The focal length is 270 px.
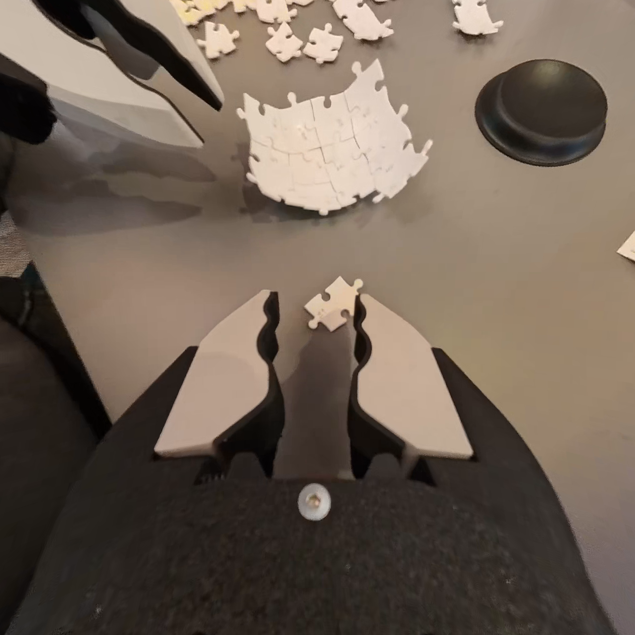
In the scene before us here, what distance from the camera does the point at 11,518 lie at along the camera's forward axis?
0.11 m

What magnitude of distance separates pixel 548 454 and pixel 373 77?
0.817 ft

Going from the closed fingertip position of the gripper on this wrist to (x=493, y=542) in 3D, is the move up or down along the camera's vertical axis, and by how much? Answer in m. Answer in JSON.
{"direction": "down", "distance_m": 0.048}

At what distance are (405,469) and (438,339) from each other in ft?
0.37

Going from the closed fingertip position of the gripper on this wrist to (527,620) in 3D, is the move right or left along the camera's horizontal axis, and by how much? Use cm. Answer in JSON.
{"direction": "right", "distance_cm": 3.0}

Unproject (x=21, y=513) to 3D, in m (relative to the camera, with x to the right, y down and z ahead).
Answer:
(-0.124, 0.082, 0.112)

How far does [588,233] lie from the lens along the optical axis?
0.577 feet

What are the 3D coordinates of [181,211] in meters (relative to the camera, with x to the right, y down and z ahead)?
(-0.097, -0.075, 0.189)

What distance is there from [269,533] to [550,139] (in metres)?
0.27

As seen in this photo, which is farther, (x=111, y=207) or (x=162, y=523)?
(x=111, y=207)

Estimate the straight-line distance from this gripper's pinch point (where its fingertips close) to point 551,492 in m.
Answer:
0.11

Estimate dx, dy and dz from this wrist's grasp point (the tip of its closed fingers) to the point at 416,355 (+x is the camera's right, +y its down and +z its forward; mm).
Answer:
(34, 23, -54)

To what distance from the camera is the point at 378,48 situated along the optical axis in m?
0.22

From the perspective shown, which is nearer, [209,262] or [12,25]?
[12,25]

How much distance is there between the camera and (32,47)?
96mm

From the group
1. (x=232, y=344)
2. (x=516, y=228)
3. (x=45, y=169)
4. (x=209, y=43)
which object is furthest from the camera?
(x=209, y=43)

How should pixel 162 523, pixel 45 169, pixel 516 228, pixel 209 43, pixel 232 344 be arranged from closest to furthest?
pixel 162 523 < pixel 232 344 < pixel 516 228 < pixel 45 169 < pixel 209 43

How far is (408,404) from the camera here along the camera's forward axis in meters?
0.07

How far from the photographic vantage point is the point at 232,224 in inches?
7.31

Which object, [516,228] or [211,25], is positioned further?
[211,25]

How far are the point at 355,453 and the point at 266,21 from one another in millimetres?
347

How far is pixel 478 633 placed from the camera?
36 millimetres

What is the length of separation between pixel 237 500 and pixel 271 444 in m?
0.03

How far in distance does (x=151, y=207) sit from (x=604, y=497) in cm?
32.4

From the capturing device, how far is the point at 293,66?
0.22 metres

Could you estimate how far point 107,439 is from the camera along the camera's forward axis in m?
0.06

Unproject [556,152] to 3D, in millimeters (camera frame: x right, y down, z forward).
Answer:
(165, -113, 184)
